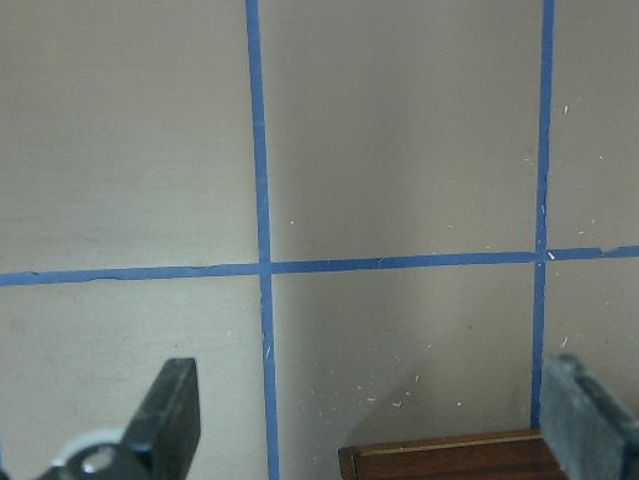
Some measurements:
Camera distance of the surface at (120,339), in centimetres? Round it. Roughly 49 cm
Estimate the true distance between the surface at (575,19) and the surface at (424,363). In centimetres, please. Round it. Roughly 32 cm
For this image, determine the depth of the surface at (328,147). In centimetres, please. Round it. Roughly 48 cm
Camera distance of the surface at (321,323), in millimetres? Roughly 500 mm
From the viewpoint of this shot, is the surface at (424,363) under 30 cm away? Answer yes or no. No
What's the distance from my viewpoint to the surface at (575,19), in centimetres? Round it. Roughly 47 cm
